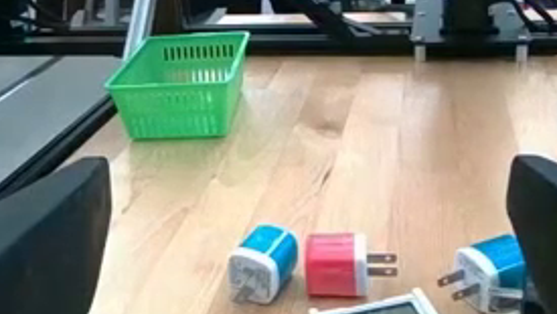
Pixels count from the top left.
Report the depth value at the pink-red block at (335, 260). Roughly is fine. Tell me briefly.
Approximately 15in.

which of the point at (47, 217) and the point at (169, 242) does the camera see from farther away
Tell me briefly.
The point at (169, 242), I'd say.

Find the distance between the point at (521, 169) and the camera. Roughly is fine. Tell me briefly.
Its depth is about 4in.

